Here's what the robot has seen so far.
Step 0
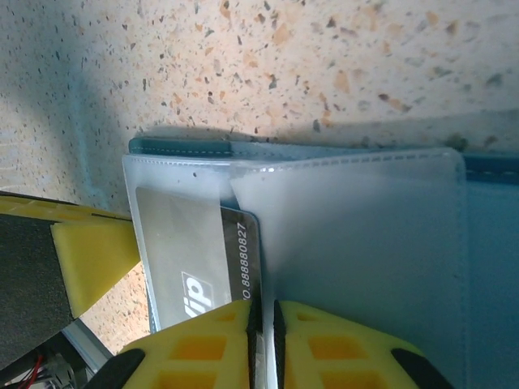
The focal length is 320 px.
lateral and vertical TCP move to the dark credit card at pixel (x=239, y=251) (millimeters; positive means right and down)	(-7, -18)
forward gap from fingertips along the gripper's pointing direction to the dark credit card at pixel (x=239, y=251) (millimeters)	6
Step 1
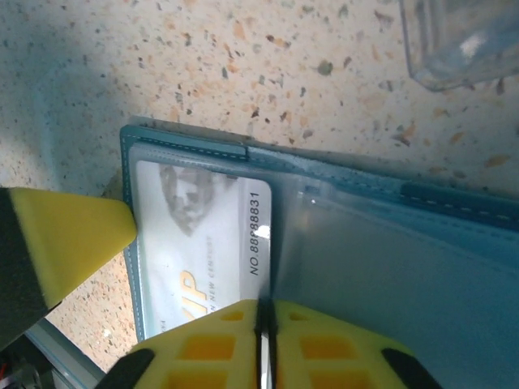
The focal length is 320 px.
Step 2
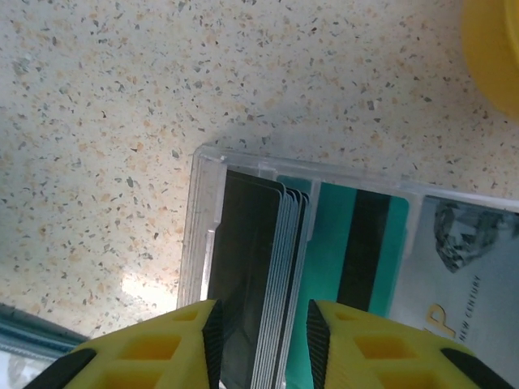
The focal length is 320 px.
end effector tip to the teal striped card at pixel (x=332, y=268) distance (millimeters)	38
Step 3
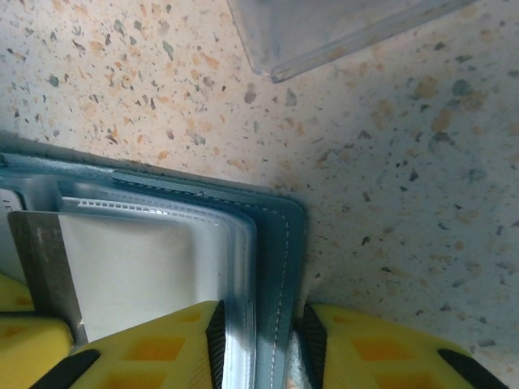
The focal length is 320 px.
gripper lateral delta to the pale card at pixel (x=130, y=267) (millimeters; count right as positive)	-42
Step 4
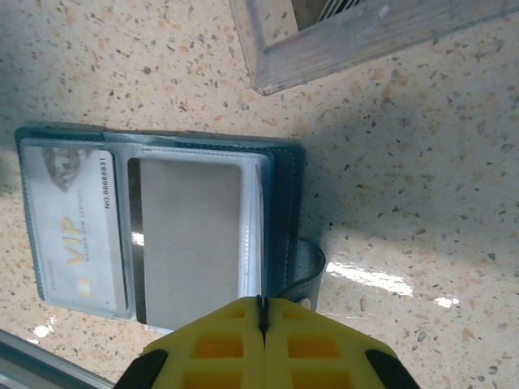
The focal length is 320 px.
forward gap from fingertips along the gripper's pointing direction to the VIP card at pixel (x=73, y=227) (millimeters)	71
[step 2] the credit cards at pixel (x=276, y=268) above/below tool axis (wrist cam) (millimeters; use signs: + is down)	-3
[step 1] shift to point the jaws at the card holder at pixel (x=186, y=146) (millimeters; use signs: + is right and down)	(-26, -41)
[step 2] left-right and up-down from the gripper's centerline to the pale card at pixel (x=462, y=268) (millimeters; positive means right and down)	(69, -1)
